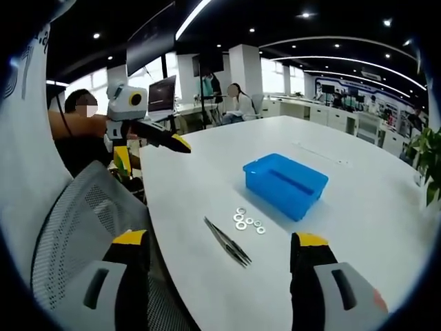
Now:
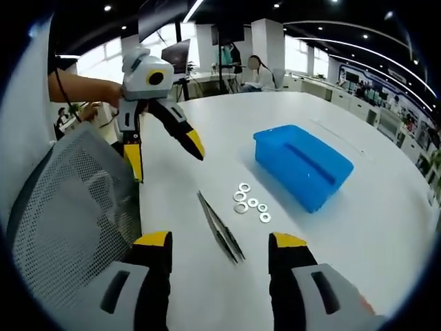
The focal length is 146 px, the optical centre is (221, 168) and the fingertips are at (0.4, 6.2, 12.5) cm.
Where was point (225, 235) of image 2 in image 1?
[233, 247]
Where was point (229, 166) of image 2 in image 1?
[225, 194]
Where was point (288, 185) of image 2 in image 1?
[275, 202]
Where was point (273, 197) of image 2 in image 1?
[264, 214]
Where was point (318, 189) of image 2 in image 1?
[300, 202]
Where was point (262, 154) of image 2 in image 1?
[251, 181]
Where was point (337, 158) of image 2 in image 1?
[313, 175]
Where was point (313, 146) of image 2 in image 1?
[293, 169]
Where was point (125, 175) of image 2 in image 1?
[133, 206]
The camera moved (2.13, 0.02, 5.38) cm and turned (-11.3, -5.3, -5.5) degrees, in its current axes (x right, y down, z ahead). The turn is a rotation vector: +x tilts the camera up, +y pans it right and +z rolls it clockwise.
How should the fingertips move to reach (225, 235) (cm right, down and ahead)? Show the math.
In image 1: (233, 247)
Lens distortion: too large to triangulate
Depth ≈ 16.7 cm
Right of the camera ≈ 0.5 cm
Down from the camera ≈ 8.3 cm
From the fingertips = (right, down, depth) - fingertips = (0.5, 8.3, 16.7) - (0.4, 6.2, 12.5) = (0.1, 2.1, 4.2) cm
Is that point where the fingertips would close? no
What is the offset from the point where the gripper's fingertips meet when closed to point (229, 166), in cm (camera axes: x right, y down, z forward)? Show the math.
In image 1: (225, 194)
Lens distortion: small
Without the rotation = (225, 194) rotated by (11.3, 5.3, 5.5) degrees = (237, 166)
Parallax in x = 237 - 229 = 8 px, too small to triangulate
Depth ≈ 26.8 cm
Right of the camera = (x - centre x) · depth / focal length = (229 - 221) · 26.8 / 146 = 1.5 cm
Down from the camera = (y - centre y) · depth / focal length = (166 - 168) · 26.8 / 146 = -0.4 cm
From the fingertips = (right, down, depth) - fingertips = (1.5, -0.4, 26.8) - (0.4, 6.2, 12.5) = (1.1, -6.6, 14.3) cm
Is that point where the fingertips would close? no
